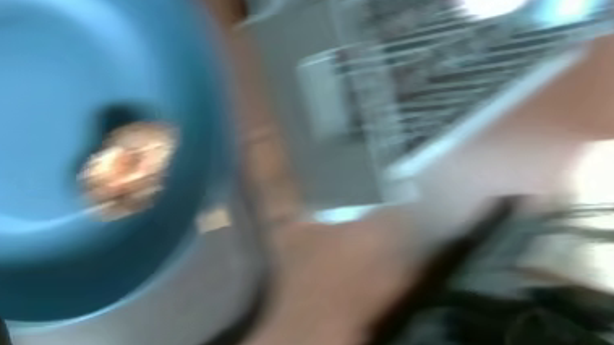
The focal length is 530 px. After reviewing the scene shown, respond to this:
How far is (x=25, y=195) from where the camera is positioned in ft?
0.920

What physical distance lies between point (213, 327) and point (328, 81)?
0.619 ft

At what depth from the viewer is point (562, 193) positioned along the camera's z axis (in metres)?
0.771

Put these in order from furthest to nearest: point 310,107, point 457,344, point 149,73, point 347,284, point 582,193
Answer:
point 582,193 > point 457,344 > point 347,284 > point 310,107 > point 149,73

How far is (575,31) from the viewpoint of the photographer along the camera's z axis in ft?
2.145

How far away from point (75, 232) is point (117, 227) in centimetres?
2.4

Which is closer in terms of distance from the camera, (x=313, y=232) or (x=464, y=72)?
(x=313, y=232)

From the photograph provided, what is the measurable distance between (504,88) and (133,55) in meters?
0.418

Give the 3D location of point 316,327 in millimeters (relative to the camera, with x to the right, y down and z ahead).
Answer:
(7, 128, 441)

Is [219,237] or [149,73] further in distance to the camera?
[219,237]

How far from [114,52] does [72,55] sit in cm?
2.6

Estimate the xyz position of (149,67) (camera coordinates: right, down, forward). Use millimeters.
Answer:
(-98, -66, 319)

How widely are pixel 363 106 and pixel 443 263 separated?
28.0 centimetres

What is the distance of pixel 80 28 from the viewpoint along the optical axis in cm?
29.6

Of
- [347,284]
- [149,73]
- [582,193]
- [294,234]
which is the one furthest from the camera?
[582,193]

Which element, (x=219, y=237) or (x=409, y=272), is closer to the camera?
(x=219, y=237)

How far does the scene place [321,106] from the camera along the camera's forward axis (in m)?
0.363

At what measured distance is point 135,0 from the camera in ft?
0.958

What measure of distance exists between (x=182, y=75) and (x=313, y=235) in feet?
0.599

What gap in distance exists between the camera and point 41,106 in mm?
285

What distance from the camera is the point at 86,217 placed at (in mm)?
305

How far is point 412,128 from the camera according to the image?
19.24 inches

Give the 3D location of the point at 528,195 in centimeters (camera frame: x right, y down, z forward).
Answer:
(28.1, 2.8, 69.8)
